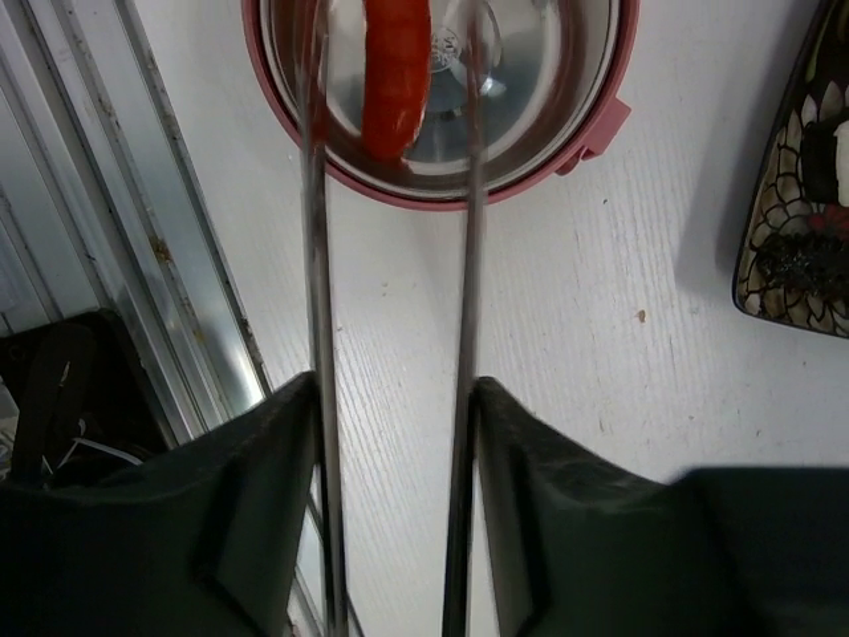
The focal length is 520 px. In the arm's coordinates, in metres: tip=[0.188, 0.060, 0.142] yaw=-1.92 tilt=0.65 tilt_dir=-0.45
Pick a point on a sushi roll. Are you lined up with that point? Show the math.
Sushi roll: pixel (824, 151)
Going straight down, the gripper lands at: (388, 294)
Gap right in the picture ≈ 0.207 m
Gap up in the picture ≈ 0.073 m
Picture right, in the arm's axes = (cos(yaw), sin(yaw)) = (cos(-1.92), sin(-1.92)) = (-0.342, -0.940)
Picture up, in the arm's axes = (-sin(yaw), cos(yaw)) = (0.940, -0.342)
Move = gap right × picture right + gap up × picture up = 0.207 × (-0.342, -0.940) + 0.073 × (0.940, -0.342) = (-0.002, -0.220) m
Target = tip + move = (0.188, 0.060) + (-0.002, -0.220) = (0.186, -0.160) m
Distance to move = √((-0.002)² + (-0.220)²) = 0.220 m
Lined up (within 0.02 m)? 0.220 ≥ 0.02, so no
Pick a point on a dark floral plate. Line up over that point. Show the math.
Dark floral plate: pixel (791, 278)
Going straight down, the gripper lands at: (388, 294)
Gap right in the picture ≈ 0.198 m
Gap up in the picture ≈ 0.014 m
Picture right, in the arm's axes = (cos(yaw), sin(yaw)) = (cos(-1.92), sin(-1.92)) = (-0.342, -0.940)
Picture up, in the arm's axes = (-sin(yaw), cos(yaw)) = (0.940, -0.342)
Move = gap right × picture right + gap up × picture up = 0.198 × (-0.342, -0.940) + 0.014 × (0.940, -0.342) = (-0.055, -0.191) m
Target = tip + move = (0.188, 0.060) + (-0.055, -0.191) = (0.133, -0.131) m
Distance to move = √((-0.055)² + (-0.191)²) = 0.199 m
Lined up before moving (within 0.02 m)? 0.199 ≥ 0.02, so no
